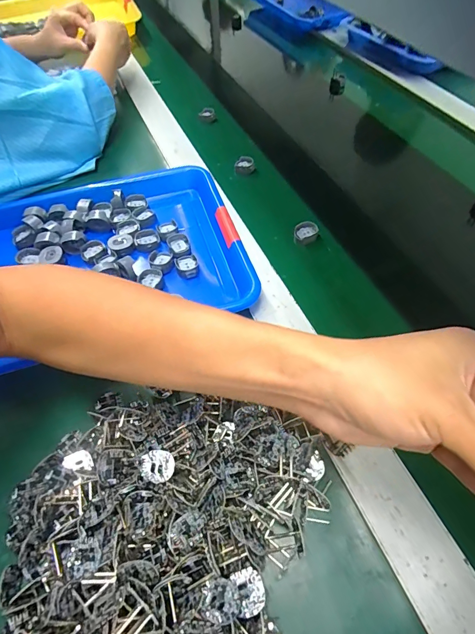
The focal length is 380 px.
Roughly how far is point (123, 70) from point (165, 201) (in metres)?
0.384

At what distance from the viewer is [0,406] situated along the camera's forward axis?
1.099 ft

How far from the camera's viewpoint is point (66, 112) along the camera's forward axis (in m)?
0.503

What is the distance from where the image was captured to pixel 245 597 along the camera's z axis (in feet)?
0.753

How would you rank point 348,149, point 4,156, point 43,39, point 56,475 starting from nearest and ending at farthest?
point 56,475 < point 4,156 < point 43,39 < point 348,149

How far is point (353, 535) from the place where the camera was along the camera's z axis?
0.879 ft

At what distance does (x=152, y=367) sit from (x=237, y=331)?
6.4 cm

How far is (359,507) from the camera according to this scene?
0.912 ft

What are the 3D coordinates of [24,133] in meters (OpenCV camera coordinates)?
(-0.280, -0.241, 0.494)

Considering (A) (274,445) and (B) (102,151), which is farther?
(B) (102,151)

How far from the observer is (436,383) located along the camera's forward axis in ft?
0.578

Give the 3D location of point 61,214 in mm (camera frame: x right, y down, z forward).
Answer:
(-215, -125, 458)

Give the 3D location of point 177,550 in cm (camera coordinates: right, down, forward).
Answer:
(-4.0, 15.5, 25.0)

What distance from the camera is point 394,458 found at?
0.298 meters

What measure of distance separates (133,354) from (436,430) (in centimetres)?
17.4

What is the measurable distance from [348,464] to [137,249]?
1.029 feet

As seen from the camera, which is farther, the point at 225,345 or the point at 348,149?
the point at 348,149

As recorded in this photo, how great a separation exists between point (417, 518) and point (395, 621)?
0.065 metres

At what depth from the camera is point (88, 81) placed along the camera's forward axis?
0.535 metres

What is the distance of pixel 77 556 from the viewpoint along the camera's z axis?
0.243m

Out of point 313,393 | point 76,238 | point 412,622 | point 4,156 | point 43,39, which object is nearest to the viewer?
point 313,393

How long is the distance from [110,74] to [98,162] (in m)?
0.220

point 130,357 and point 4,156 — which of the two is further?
point 4,156
